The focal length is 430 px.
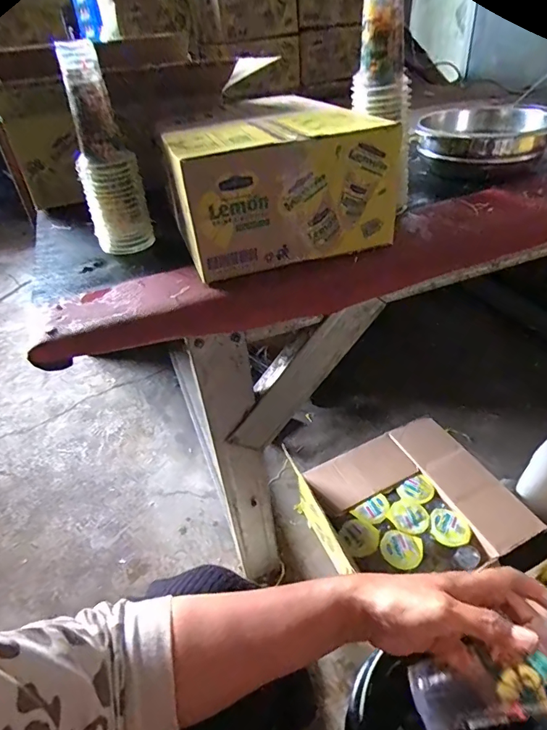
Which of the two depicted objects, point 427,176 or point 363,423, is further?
point 363,423

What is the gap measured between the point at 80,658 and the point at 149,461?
2.880 feet

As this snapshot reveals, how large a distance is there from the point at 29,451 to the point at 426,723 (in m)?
1.18

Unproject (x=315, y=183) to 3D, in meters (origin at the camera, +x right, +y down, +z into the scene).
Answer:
(0.045, -0.191, 0.451)

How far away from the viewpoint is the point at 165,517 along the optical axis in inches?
39.82

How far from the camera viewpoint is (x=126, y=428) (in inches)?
47.98

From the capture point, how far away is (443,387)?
46.93 inches

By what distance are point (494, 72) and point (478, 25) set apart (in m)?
0.19

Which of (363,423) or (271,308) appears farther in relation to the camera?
(363,423)

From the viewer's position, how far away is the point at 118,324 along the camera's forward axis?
441 millimetres

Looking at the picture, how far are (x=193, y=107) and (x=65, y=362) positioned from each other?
2.009 feet

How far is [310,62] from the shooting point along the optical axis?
1.31 metres

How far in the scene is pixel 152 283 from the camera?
0.49 m

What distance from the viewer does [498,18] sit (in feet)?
4.48

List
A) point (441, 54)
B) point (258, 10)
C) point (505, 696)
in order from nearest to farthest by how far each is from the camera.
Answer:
point (505, 696), point (258, 10), point (441, 54)

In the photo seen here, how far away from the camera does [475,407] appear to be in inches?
46.65

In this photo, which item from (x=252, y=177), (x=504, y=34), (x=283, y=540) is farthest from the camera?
(x=504, y=34)

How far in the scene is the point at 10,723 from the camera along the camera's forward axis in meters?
0.21

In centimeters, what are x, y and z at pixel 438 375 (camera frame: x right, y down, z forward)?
(45.7, 2.8, 118.8)

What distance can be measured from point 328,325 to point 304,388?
0.10 m

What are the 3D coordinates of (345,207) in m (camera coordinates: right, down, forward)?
(0.080, -0.176, 0.477)

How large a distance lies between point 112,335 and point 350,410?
33.09 inches
